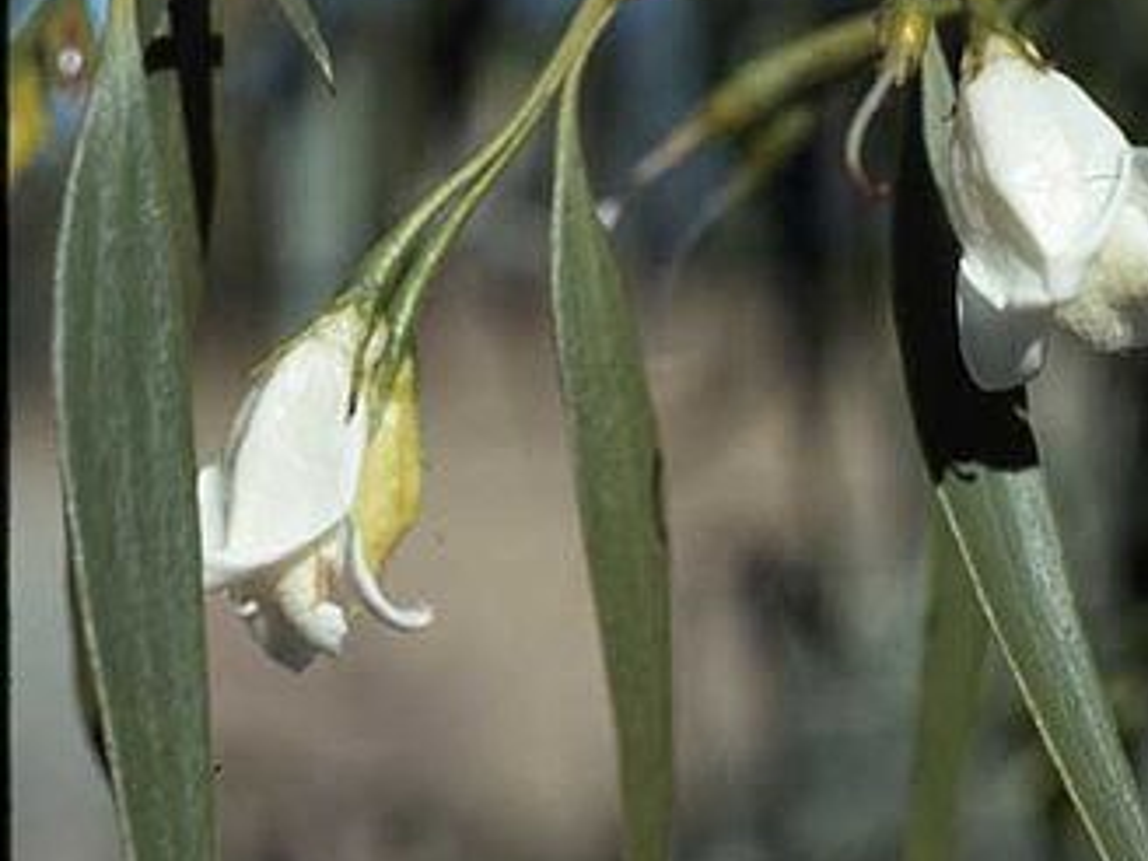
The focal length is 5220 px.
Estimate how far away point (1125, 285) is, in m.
0.37
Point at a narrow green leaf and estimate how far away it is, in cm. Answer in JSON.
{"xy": [152, 614], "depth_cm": 34.4}
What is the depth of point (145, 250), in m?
0.35
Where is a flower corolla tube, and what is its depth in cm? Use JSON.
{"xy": [313, 495], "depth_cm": 37.6}
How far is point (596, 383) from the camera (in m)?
0.39
